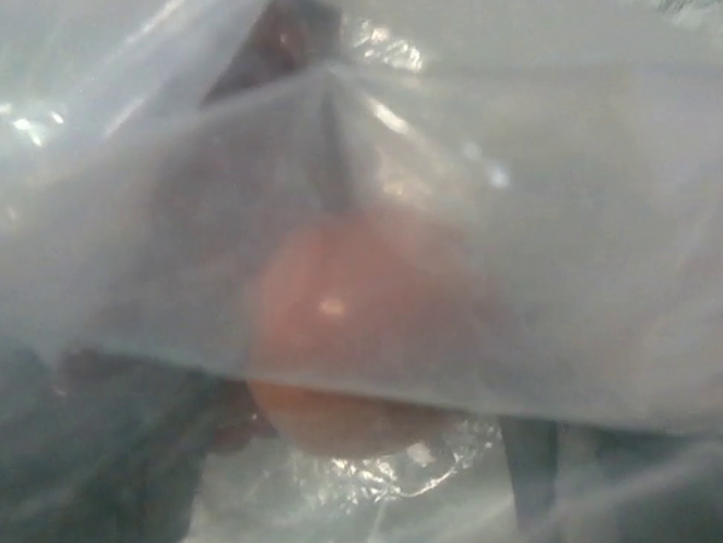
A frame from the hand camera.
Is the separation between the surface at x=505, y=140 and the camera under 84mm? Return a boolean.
False
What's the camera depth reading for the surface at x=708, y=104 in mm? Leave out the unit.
129
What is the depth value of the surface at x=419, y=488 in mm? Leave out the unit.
170
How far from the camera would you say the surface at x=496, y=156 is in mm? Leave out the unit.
149
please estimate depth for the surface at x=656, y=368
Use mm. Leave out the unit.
130
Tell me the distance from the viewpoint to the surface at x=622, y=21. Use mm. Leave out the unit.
140
